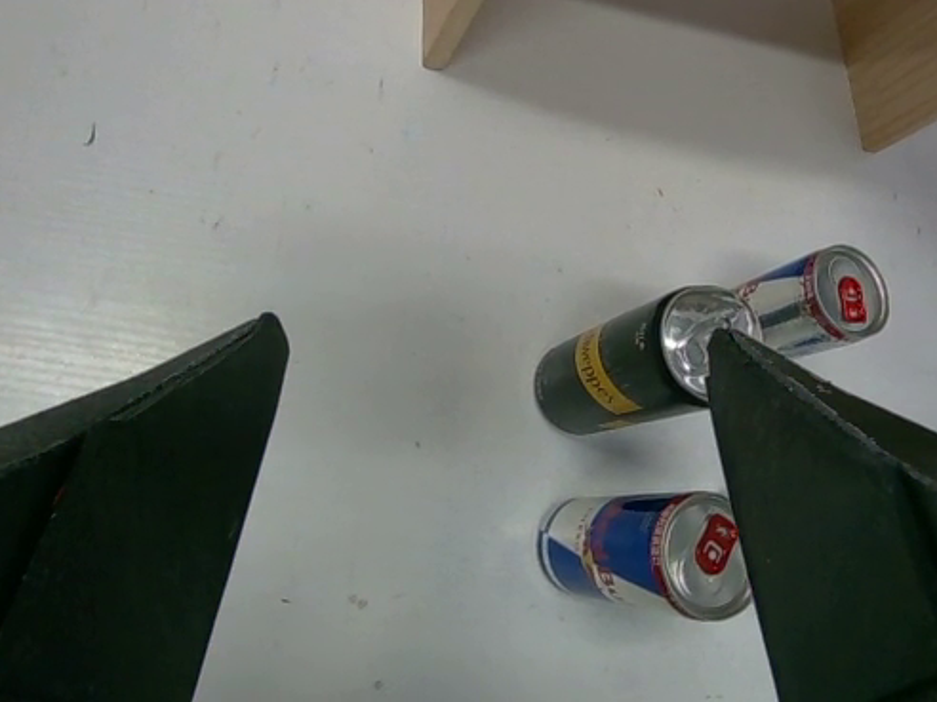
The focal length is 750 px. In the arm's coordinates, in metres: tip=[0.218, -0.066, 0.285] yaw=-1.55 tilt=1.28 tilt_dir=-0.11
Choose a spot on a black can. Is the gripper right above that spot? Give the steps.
Black can: at (633, 370)
Spot straight below the gripper: (300, 460)
Error right in the image ≈ 0.129 m
Error up in the image ≈ 0.037 m
Image right, in the arm's axes = (cos(yaw), sin(yaw)) = (cos(-1.55), sin(-1.55)) = (0.021, -1.000)
Image up, in the arm's axes = (-sin(yaw), cos(yaw)) = (1.000, 0.021)
Move = error right · image right + error up · image up = 0.129 · (0.021, -1.000) + 0.037 · (1.000, 0.021) = (0.040, -0.128) m
Target = tip + move = (0.218, -0.066) + (0.040, -0.128) = (0.258, -0.194) m
Length of the move = √(0.040² + (-0.128)²) = 0.134 m
Lined up (within 0.02 m)? 0.134 ≥ 0.02, so no
